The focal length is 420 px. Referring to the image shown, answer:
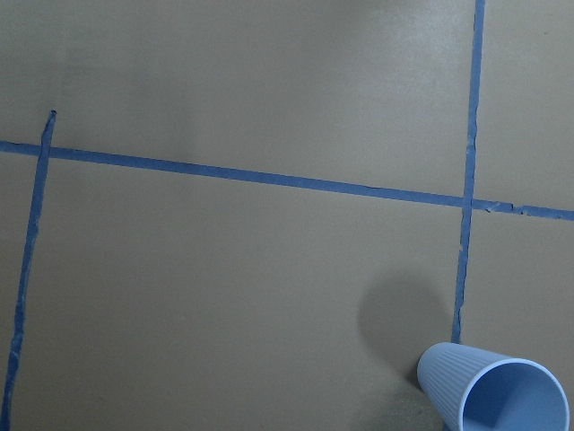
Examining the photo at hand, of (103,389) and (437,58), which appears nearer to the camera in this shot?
(103,389)

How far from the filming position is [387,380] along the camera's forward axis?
0.39 m

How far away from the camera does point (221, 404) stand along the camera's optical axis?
1.239ft

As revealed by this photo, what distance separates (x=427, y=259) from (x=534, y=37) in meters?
0.26

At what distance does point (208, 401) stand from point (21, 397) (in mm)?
162

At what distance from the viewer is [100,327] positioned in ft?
1.22

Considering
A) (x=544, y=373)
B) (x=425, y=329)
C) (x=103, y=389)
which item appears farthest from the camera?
(x=425, y=329)

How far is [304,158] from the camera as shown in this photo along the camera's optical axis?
39.8cm

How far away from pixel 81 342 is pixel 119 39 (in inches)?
10.97

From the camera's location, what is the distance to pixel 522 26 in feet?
1.40

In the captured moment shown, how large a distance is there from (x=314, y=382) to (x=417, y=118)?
27.1 centimetres

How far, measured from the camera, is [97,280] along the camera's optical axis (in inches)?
14.70

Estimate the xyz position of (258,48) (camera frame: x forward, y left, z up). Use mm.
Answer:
(400, 27, 162)

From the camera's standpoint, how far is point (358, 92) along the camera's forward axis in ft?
1.33

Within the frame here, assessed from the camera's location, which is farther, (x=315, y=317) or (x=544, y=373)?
(x=315, y=317)

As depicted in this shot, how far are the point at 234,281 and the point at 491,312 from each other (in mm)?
252

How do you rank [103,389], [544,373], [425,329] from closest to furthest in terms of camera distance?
[544,373] < [103,389] < [425,329]

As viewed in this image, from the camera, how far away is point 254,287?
0.39 metres

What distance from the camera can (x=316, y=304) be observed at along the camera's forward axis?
1.283 ft

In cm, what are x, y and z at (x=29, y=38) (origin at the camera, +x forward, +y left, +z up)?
(38.0, 23.7, 16.5)

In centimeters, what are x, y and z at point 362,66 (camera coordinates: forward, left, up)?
(40.9, -7.4, 14.8)

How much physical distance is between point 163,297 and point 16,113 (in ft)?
0.70

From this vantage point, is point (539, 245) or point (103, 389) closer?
point (103, 389)
